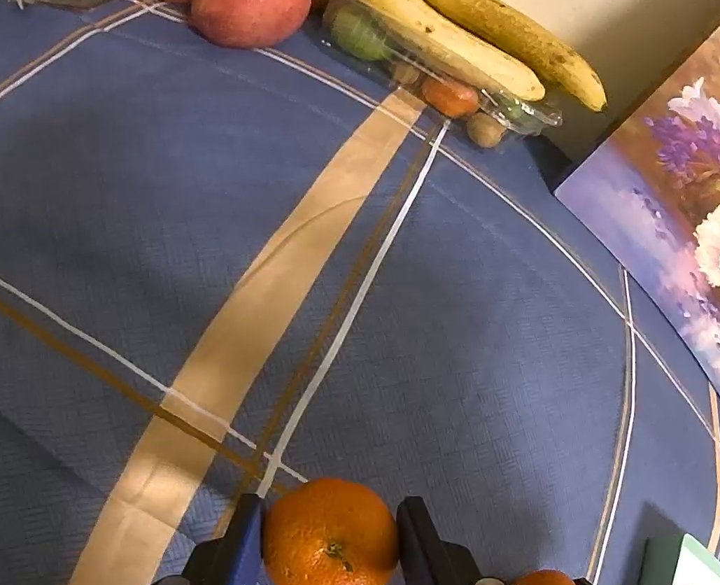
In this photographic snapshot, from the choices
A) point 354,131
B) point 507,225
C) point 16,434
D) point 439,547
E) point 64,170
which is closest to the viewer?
point 439,547

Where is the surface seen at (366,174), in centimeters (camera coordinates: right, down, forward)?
(0.4, -6.5, 22.8)

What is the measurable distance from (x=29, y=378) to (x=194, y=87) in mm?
177

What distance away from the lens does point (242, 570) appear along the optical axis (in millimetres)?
73

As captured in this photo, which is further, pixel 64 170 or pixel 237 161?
pixel 237 161

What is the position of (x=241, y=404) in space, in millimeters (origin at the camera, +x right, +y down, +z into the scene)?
(-42, 39, 144)

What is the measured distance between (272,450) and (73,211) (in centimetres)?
12.9

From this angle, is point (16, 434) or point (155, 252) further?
point (155, 252)

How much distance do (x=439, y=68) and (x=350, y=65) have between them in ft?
0.21

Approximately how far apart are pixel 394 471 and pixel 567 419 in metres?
0.12

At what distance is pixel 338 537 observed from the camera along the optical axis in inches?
3.60

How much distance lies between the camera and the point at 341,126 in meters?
0.24

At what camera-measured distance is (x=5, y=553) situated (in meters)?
0.08

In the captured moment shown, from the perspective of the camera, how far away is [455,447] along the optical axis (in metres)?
0.17

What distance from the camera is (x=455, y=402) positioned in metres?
0.18

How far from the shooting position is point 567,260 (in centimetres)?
28.5

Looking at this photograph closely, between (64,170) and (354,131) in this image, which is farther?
(354,131)

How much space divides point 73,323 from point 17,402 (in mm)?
36

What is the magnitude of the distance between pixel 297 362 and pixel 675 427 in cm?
32.2

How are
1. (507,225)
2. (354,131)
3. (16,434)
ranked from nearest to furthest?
(16,434), (354,131), (507,225)

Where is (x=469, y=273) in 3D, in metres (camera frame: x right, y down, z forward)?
(0.058, -0.011, 0.226)

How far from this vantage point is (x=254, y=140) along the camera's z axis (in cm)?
20.8

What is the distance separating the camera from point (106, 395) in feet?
0.41
